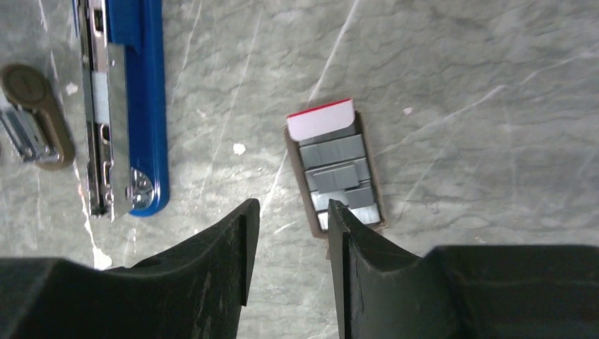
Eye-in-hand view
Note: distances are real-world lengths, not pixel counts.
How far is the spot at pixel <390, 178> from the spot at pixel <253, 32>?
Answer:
109 mm
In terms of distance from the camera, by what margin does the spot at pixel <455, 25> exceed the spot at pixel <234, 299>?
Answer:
48 mm
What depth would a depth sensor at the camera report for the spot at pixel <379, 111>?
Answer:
164 mm
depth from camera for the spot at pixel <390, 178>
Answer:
174 mm
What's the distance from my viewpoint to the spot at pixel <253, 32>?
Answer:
162 mm
